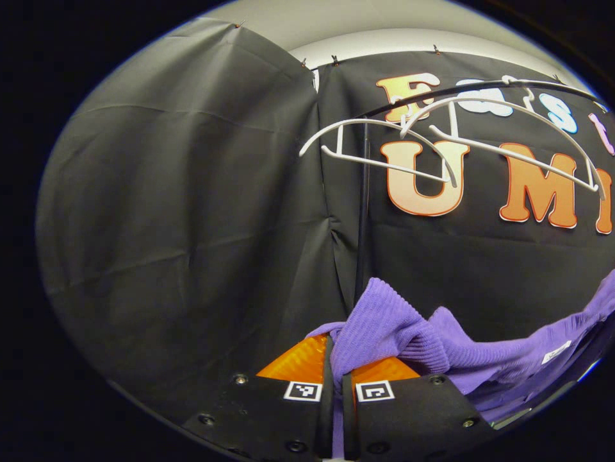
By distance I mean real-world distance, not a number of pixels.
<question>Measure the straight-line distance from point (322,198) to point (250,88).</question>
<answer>60.8 centimeters.</answer>
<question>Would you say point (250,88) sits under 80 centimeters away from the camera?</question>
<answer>Yes.</answer>
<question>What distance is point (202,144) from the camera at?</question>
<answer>42.7 centimeters.</answer>
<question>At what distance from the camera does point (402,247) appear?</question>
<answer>70.7 centimeters.</answer>
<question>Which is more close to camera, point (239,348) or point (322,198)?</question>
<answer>Point (239,348).</answer>
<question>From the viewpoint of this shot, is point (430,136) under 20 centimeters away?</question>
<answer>No.</answer>
